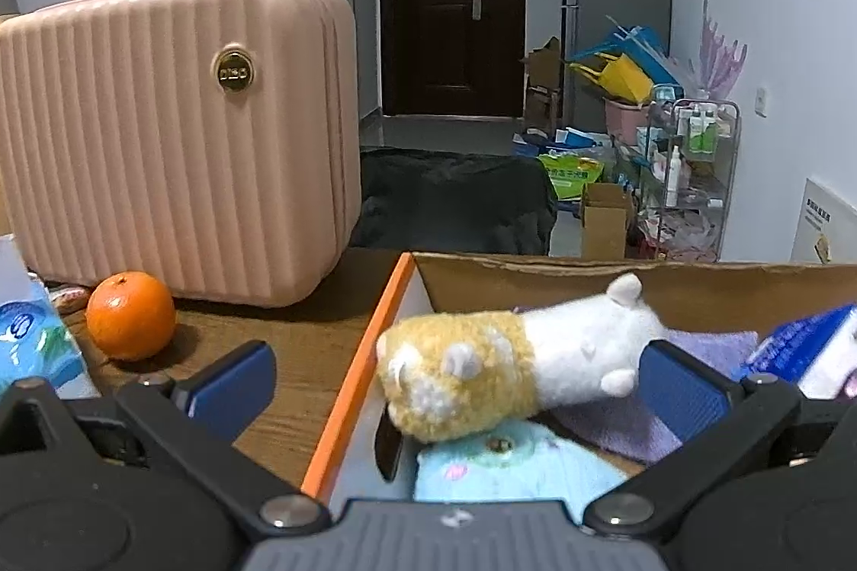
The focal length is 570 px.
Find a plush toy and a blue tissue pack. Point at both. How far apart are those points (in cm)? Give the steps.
Plush toy: at (452, 376), depth ≈ 20.8 cm
Blue tissue pack: at (816, 351), depth ≈ 20.8 cm
Offset in the image plane ≈ 15.8 cm
Depth offset = 20.8 − 20.8 = 0.0 cm
Total distance = √(offset in the image plane² + depth offset²) = √(15.8² + 0.0²) = 15.8 cm
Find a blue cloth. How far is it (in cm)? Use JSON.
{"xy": [515, 462], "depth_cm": 21.5}
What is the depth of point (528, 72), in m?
4.371
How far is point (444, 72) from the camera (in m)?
4.650
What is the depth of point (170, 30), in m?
0.319
